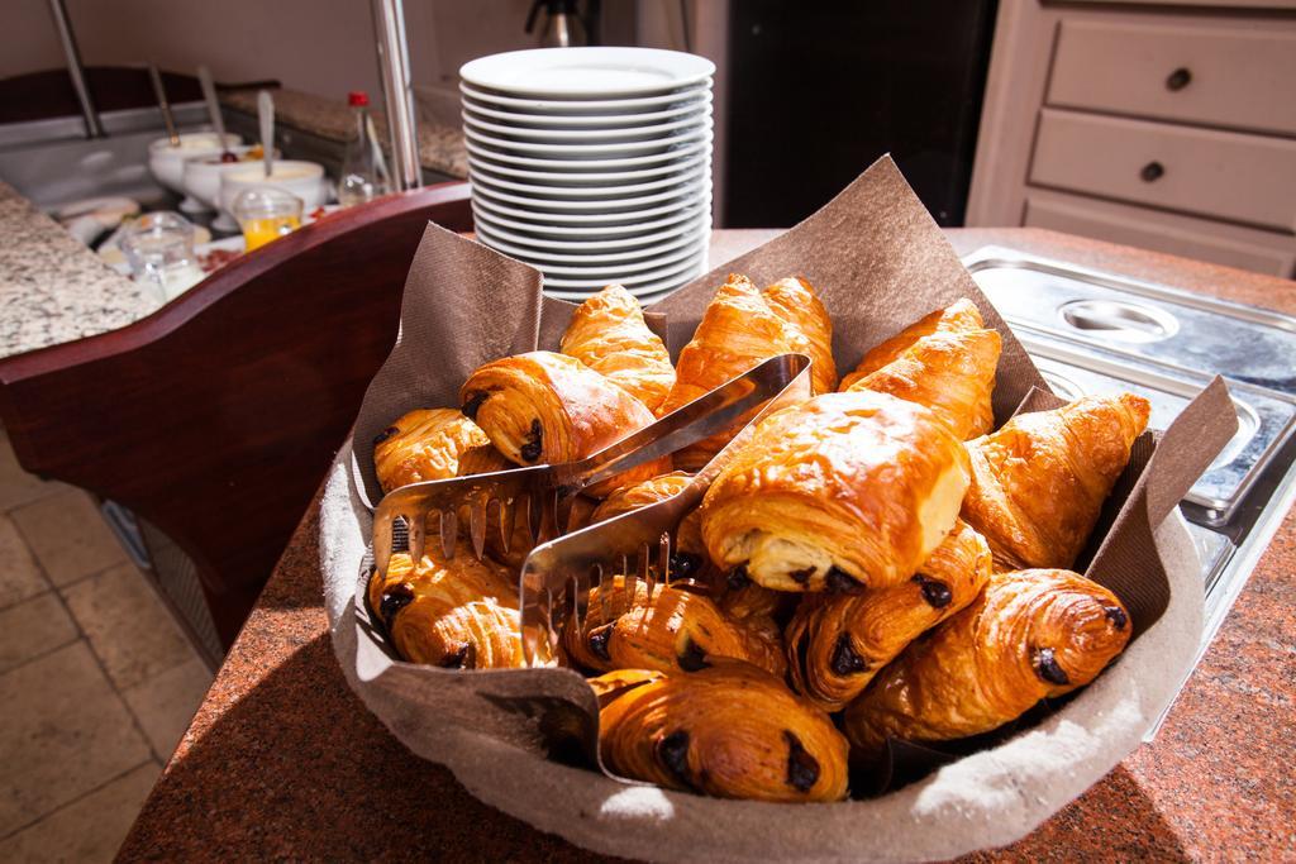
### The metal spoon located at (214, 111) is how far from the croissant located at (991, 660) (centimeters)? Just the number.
123.3

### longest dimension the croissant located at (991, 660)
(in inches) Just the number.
5.2

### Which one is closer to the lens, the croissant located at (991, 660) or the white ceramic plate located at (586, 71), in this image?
croissant

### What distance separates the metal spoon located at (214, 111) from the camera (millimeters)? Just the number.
1376

